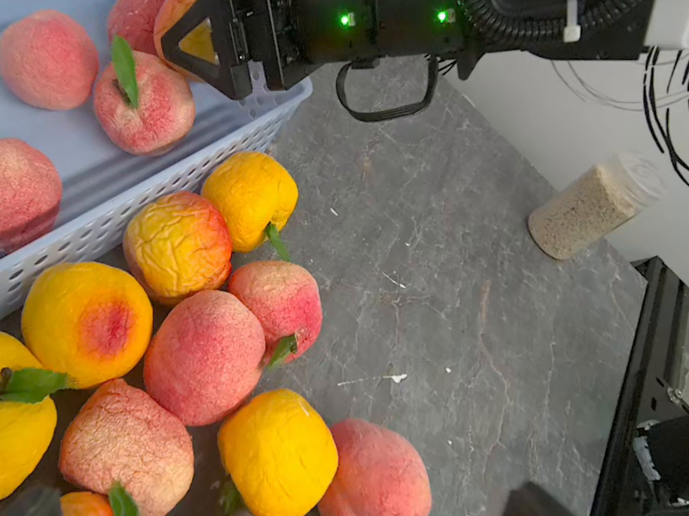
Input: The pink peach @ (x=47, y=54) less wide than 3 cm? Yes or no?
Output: No.
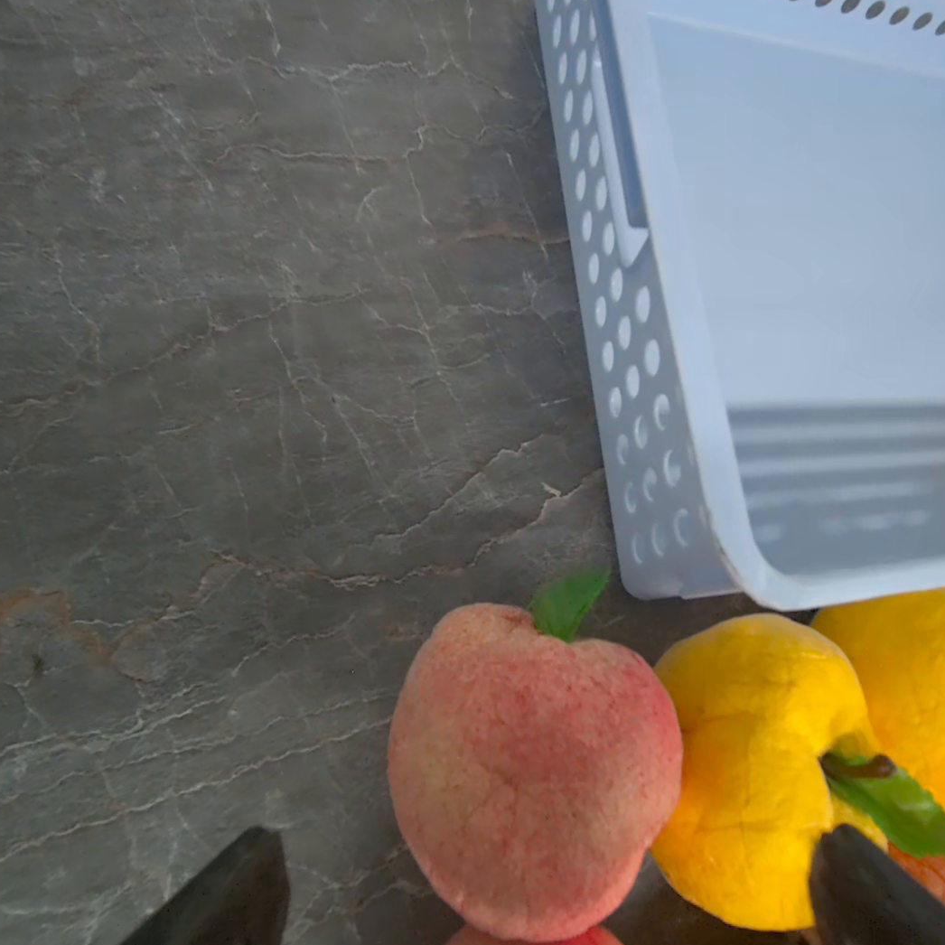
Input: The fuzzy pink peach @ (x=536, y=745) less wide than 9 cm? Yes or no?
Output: Yes.
